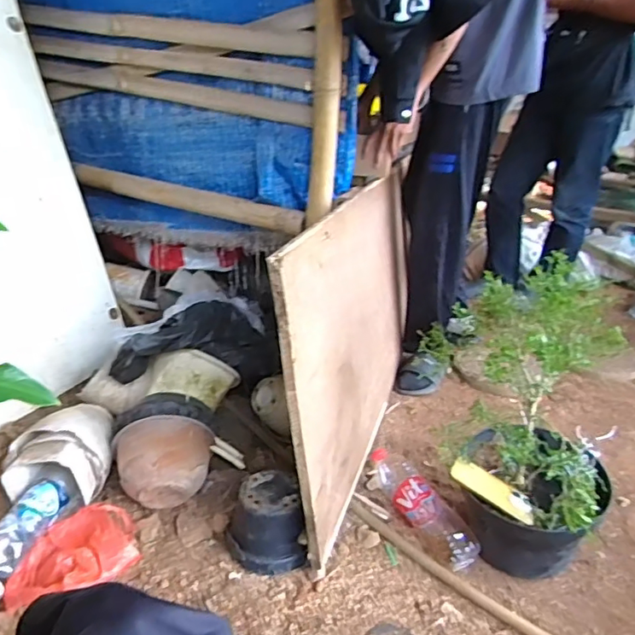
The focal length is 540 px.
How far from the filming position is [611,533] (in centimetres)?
114.8

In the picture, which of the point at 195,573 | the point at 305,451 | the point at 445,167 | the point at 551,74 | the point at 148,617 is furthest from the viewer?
the point at 551,74

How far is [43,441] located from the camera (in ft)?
3.730

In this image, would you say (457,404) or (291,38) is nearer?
(291,38)

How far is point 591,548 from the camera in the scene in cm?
111.5

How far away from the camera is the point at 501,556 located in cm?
105.5

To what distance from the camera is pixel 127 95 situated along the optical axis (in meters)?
1.590

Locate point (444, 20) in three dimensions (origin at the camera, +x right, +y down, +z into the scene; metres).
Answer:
(0.256, -0.600, 1.091)

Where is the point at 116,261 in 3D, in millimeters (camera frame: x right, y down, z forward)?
(-736, -205, 1979)

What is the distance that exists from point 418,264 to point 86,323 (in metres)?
0.984

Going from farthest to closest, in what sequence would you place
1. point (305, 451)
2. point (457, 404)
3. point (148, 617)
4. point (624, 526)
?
point (457, 404) → point (624, 526) → point (305, 451) → point (148, 617)

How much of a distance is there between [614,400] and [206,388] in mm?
1239

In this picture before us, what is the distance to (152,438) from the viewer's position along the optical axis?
1.138m

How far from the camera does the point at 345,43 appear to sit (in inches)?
46.26

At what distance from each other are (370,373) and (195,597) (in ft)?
2.087

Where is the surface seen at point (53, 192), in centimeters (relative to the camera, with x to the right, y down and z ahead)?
(-73.7, -34.9, 150.9)

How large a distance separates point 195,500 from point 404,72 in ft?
3.464

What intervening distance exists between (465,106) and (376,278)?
1.622 feet

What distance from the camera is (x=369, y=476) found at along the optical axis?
4.258ft

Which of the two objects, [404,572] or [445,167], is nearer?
[404,572]

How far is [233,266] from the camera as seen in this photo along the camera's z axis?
1.699m

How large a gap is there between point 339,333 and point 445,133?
0.676 m

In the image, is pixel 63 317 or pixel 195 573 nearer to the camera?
pixel 195 573
